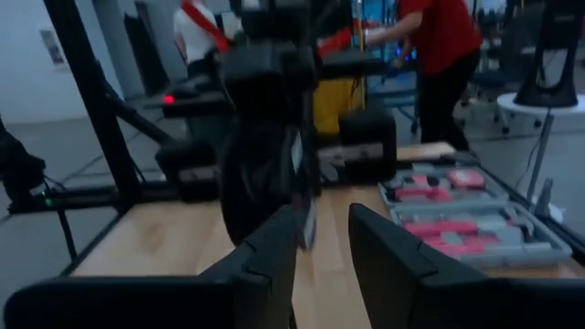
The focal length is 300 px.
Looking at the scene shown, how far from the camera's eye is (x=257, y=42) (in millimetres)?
257

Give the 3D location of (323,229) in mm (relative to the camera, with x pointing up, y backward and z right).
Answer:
(-105, -493, 47)

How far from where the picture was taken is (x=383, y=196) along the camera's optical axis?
1.737 feet

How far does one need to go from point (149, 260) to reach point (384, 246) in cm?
48.5

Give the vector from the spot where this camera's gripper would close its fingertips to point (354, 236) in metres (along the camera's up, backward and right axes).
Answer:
(-0.004, 0.015, 0.008)

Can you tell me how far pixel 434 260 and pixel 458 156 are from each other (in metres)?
0.667

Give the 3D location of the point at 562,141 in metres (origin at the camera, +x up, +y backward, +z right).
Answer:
(0.213, -2.494, 2.272)

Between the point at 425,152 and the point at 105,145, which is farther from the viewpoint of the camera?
the point at 425,152

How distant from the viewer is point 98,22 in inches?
159.97

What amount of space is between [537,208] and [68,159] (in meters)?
3.622

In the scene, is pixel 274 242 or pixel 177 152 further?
pixel 177 152

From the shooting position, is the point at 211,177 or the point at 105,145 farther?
the point at 105,145

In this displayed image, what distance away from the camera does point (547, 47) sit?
1.334 metres

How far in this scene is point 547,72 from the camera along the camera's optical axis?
138.0 cm

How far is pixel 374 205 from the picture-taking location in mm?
544

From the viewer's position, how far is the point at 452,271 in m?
0.059

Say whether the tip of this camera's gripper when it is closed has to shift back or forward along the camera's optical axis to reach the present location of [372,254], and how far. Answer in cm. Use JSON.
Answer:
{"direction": "back", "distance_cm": 3.0}

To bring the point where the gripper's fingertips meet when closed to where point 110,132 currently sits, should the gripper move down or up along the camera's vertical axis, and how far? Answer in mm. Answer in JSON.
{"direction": "up", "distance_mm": 83}

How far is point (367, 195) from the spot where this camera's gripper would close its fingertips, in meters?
0.485

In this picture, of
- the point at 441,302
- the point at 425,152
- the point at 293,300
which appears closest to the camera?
the point at 441,302

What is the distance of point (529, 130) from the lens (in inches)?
109.10

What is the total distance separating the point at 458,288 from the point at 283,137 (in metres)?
0.186

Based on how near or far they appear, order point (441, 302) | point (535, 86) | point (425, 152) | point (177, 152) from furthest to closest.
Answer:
point (535, 86)
point (425, 152)
point (177, 152)
point (441, 302)

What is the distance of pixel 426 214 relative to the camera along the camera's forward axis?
47.4 cm

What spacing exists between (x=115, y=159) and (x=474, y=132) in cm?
311.7

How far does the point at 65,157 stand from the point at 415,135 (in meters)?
3.543

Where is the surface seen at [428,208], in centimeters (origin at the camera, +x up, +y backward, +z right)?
(-6.9, -47.7, 21.5)
